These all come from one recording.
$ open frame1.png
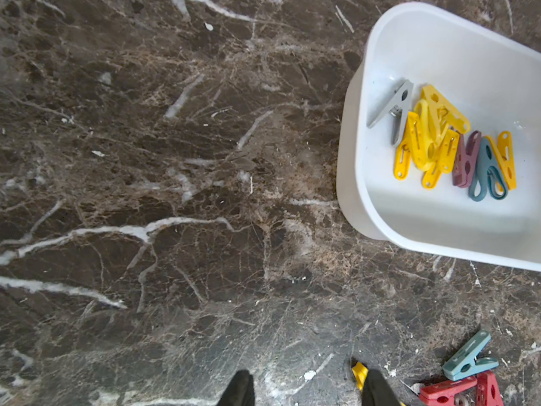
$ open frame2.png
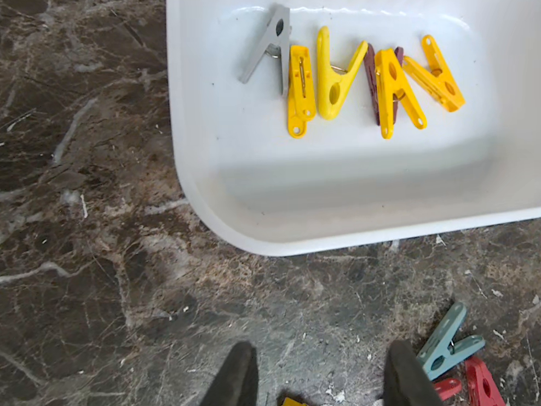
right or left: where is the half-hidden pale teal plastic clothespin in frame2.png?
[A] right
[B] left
[A]
